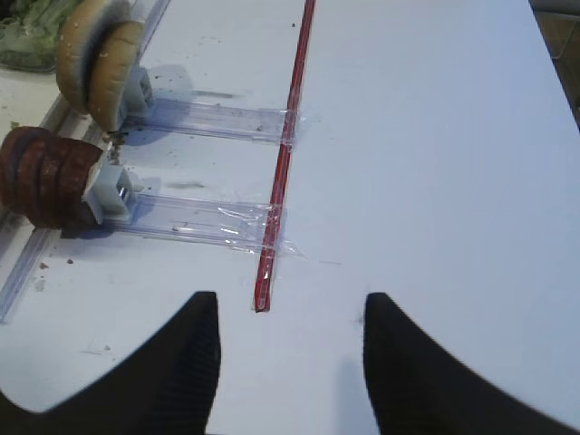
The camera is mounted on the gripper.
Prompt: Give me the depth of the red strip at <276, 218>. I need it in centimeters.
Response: The depth is 34.3 cm.

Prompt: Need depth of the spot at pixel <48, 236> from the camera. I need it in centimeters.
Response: 32.5 cm or so.

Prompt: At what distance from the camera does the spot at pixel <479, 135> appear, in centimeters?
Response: The camera is 40.6 cm from the spot at pixel <479, 135>.

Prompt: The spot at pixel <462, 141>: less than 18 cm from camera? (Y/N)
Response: N

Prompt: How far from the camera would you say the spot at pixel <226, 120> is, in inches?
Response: About 15.9 in.

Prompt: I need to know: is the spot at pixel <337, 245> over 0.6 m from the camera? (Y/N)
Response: N

